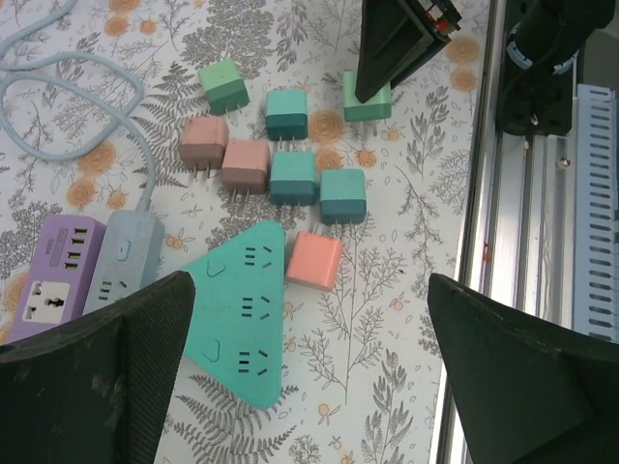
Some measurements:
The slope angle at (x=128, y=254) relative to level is 1°.
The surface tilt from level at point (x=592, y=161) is 3°.
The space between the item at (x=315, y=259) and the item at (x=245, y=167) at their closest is 5.8 cm.
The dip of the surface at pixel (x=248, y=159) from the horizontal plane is 3°.
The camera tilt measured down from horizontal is 72°.
